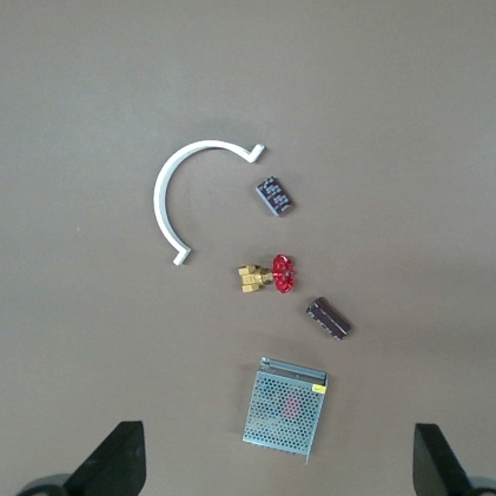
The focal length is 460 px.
How much does the wrist need to advance for the fingertips to be even with the red valve, in cm?
=> Approximately 44.6 centimetres
How far is the red valve from the tool's pointing line, up or down, in the wrist camera image, in cm?
=> Up 2.9 centimetres
